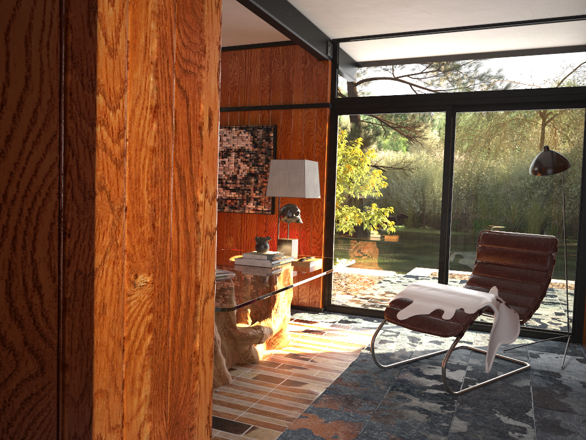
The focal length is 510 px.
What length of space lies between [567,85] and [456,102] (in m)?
0.85

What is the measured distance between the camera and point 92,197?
73 cm

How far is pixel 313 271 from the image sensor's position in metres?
3.18

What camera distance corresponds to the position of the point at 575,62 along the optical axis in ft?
13.1

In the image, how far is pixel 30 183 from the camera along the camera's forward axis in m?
0.63

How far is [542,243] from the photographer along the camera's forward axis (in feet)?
11.7

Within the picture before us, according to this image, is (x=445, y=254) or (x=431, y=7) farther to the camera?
(x=445, y=254)

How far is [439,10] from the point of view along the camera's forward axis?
394 cm

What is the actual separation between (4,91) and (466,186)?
422 centimetres

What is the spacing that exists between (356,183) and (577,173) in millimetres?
1807

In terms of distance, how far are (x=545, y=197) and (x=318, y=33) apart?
236cm

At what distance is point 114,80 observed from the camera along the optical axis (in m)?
0.75

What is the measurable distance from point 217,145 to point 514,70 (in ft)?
12.7

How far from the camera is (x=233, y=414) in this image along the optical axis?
2558 millimetres

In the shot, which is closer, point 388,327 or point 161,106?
point 161,106

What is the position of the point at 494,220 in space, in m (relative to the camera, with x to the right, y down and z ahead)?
(1.71, 0.01, 4.31)

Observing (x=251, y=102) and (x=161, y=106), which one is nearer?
(x=161, y=106)

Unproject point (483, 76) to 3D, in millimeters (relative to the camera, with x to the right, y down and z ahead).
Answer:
(1603, -1204, 4263)

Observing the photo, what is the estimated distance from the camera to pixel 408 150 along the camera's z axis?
14.9ft

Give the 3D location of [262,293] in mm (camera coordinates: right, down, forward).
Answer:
(-148, 354, 2460)

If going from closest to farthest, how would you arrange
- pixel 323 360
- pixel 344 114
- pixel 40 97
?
pixel 40 97 < pixel 323 360 < pixel 344 114

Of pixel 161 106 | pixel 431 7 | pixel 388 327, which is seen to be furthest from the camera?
pixel 388 327

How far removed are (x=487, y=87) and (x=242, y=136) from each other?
228 centimetres
